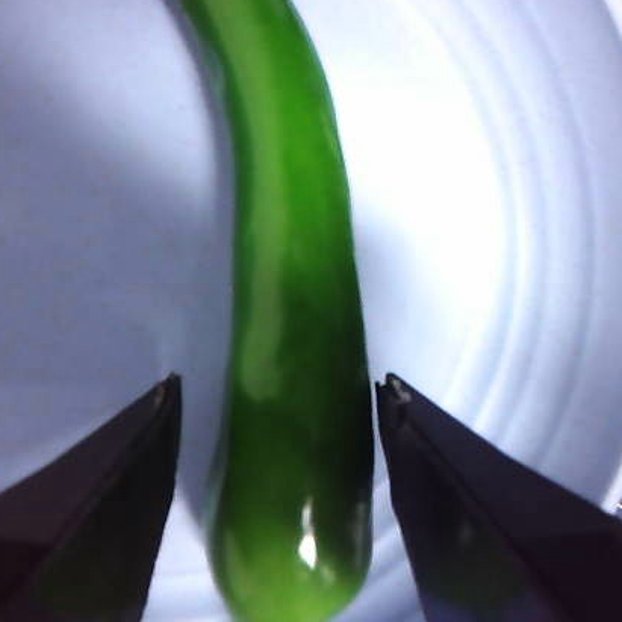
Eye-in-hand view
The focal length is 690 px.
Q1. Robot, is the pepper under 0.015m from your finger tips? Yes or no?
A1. no

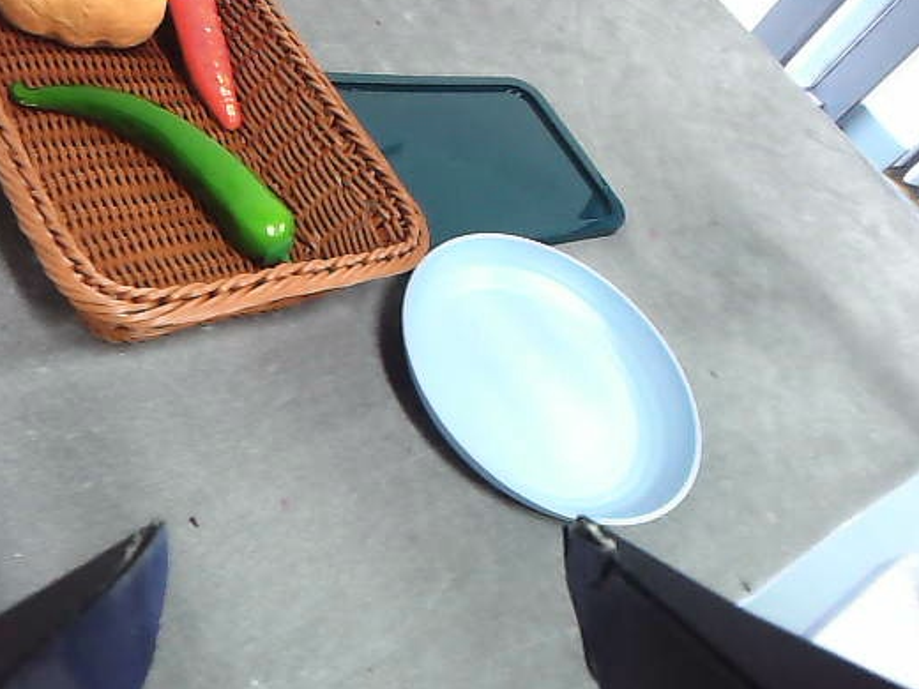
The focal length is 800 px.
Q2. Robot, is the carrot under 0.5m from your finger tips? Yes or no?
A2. yes

